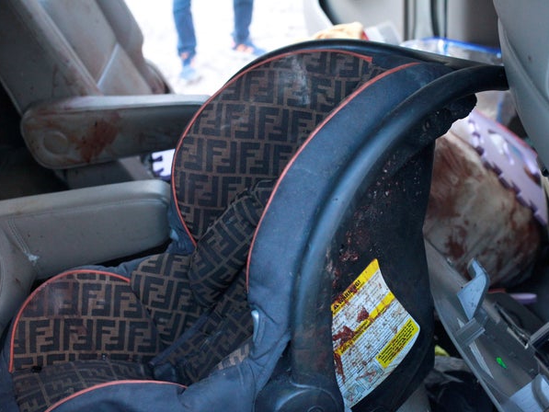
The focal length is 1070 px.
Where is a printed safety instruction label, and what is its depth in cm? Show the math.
Location: (368, 335)
Opposite edges: (359, 401), (377, 261)
Size in the image = sqrt((377 - 359)**2 + (401 - 261)**2) = 141 px
True size ~ 16.2 cm
Distance from the camera = focal length * true size / size in the image = 1070 * 16.2 / 141 = 122.9 cm
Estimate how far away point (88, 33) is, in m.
1.933
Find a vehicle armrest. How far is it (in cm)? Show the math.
Location: (106, 128)
Opposite edges: (25, 139), (207, 98)
Size in the image = sqrt((207 - 25)**2 + (139 - 98)**2) = 187 px
True size ~ 30.3 cm
Distance from the camera = focal length * true size / size in the image = 1070 * 30.3 / 187 = 173.4 cm
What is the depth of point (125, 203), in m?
1.587
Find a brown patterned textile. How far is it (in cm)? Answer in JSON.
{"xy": [202, 280], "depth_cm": 142.1}
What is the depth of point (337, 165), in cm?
113.0
